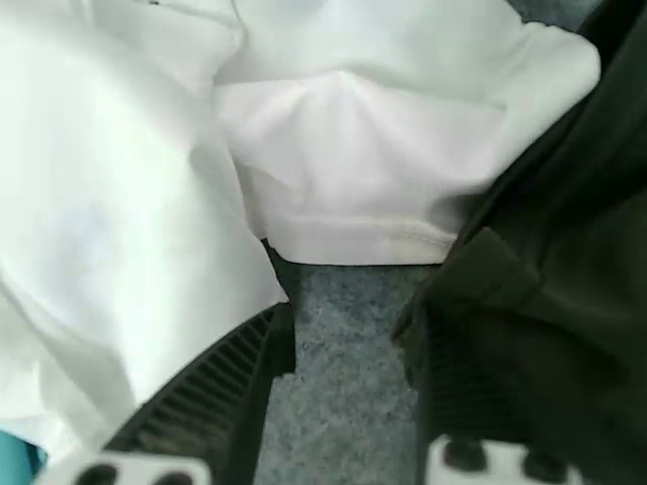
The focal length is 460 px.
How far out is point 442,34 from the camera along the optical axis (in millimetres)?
143

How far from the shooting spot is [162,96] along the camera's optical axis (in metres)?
0.10

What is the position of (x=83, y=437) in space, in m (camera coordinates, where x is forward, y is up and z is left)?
(0.125, -0.053, 0.065)

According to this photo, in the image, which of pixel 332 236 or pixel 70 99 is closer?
pixel 70 99

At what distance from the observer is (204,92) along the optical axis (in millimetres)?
131

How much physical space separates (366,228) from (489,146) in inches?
1.76

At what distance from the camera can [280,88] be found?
0.439 feet

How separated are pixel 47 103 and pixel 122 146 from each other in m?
0.02

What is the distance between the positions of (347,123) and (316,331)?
0.07 m

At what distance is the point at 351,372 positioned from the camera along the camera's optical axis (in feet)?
0.55

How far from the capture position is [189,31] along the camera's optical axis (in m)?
0.14

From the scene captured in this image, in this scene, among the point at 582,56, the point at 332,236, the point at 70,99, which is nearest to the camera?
the point at 70,99

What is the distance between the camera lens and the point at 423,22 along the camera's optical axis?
14.3 cm

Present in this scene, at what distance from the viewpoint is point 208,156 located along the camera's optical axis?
0.351ft

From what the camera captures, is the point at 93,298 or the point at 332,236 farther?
the point at 332,236

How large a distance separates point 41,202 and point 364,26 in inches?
4.12

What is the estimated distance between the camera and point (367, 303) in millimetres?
163

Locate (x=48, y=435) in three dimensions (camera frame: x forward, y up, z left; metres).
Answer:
(0.124, -0.052, 0.074)

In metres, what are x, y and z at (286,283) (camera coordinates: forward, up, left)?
(0.162, -0.014, 0.013)

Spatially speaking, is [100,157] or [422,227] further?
[422,227]

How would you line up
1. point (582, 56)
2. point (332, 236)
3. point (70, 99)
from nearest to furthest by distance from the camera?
point (70, 99), point (582, 56), point (332, 236)

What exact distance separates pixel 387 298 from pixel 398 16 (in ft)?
0.30
